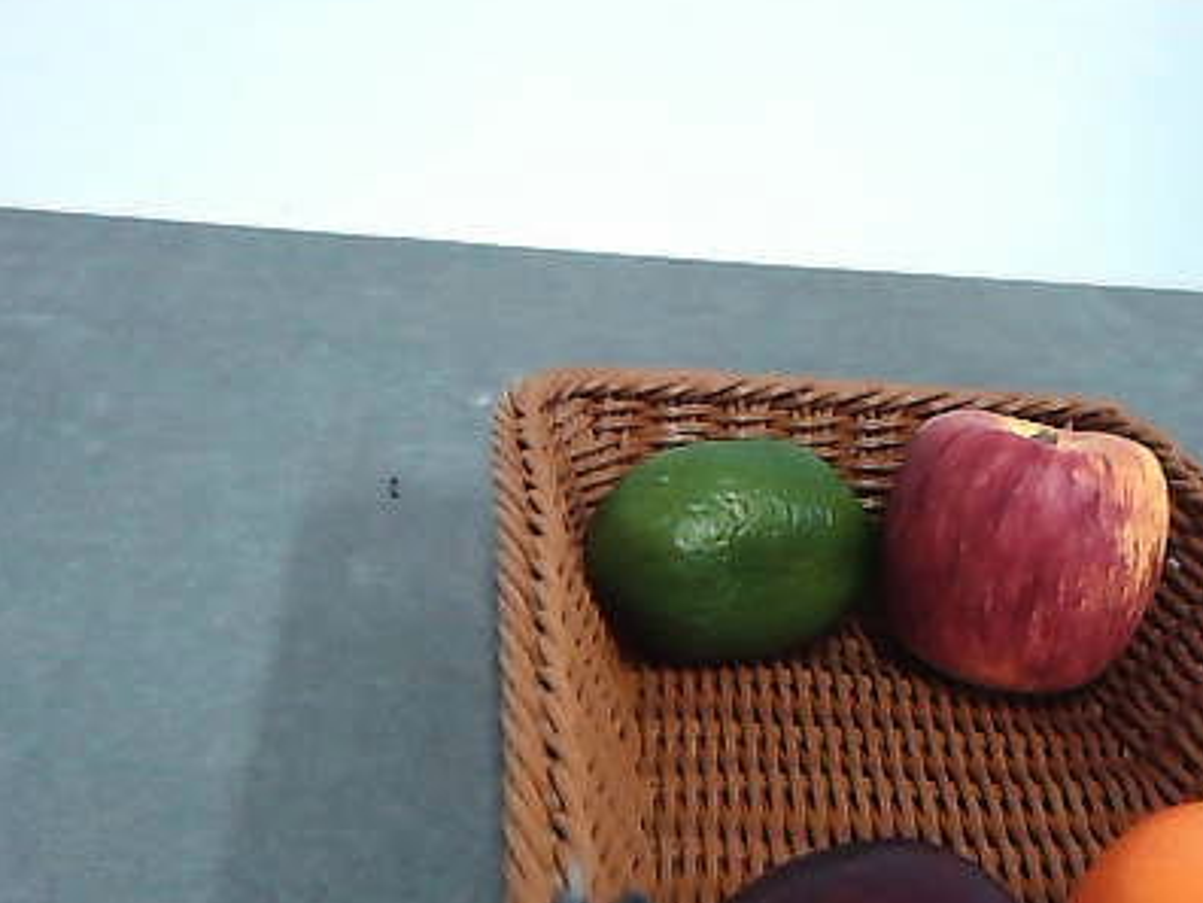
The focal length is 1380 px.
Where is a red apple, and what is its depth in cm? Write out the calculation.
Position in the image: (1019, 527)
Edges: (885, 531), (1157, 580)
Size in the image = sqrt((1157 - 885)^2 + (580 - 531)^2) = 276 px
Physical size ≈ 6.7 cm
Distance = focal length * physical size / size in the image = 1380 * 6.7 / 276 = 33.5 cm
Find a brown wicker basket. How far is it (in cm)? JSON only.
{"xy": [663, 779], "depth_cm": 32.7}
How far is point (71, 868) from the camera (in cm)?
30.1
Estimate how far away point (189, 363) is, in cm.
54.8
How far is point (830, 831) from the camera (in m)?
0.318
